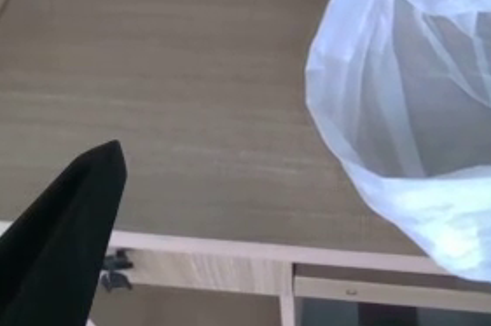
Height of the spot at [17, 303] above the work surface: 0.312 metres
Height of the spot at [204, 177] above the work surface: 0.000 metres
